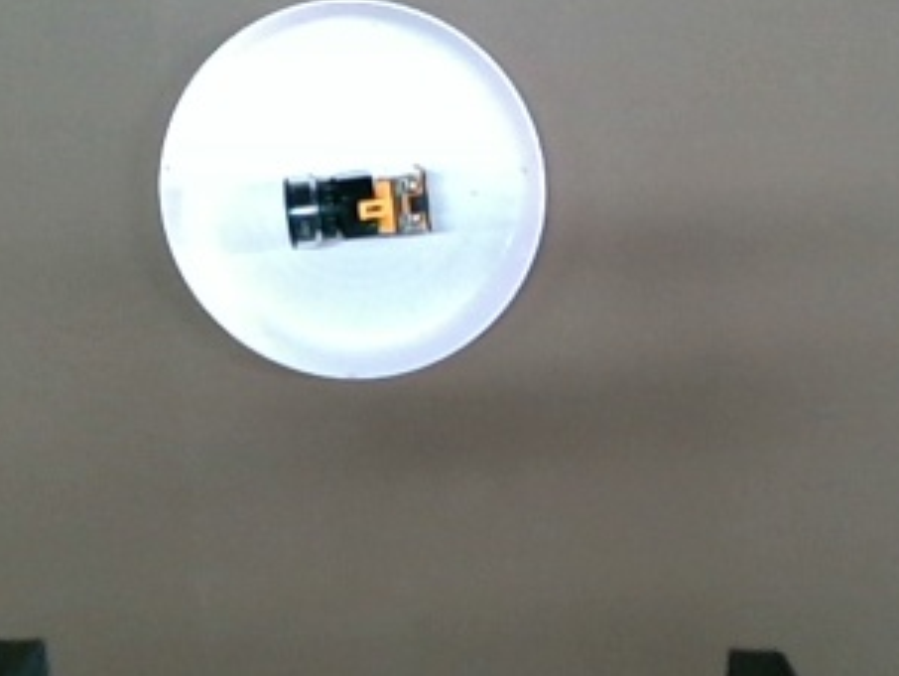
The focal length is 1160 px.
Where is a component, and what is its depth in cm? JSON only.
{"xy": [352, 206], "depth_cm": 54.6}
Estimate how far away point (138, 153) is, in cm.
56.9
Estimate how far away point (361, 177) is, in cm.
54.6
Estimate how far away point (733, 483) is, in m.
0.610
